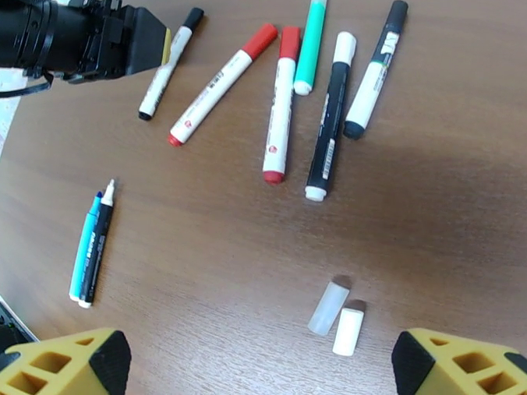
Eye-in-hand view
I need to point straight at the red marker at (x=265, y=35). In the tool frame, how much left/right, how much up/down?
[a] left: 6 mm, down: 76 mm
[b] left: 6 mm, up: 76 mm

[b]

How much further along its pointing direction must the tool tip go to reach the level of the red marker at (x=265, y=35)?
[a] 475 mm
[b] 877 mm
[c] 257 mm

[c]

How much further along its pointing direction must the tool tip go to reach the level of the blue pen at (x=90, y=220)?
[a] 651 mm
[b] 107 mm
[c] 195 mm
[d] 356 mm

[c]

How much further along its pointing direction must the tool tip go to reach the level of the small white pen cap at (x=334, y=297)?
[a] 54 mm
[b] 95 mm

[b]

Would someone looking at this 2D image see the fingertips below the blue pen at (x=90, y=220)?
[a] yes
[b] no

[a]

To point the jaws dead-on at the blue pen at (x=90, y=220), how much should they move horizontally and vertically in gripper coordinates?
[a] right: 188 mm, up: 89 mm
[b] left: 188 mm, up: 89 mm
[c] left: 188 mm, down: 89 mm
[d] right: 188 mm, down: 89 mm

[c]

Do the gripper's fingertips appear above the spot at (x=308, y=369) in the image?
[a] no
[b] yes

[b]

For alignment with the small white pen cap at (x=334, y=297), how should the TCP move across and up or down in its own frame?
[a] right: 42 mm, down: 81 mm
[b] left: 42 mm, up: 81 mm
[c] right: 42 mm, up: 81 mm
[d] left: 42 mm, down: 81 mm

[a]

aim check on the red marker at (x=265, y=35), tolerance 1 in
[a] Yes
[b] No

[b]

